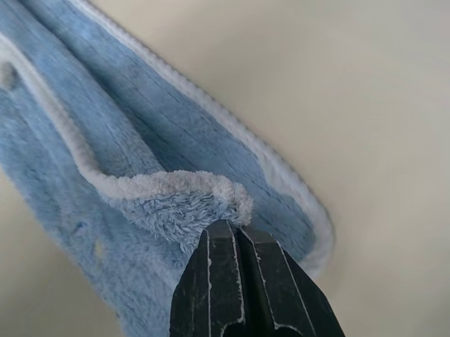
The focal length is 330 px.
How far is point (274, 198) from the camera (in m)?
0.146
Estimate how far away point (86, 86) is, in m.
0.162
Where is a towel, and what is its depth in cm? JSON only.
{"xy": [124, 158], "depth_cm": 14.1}
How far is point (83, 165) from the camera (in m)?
0.140
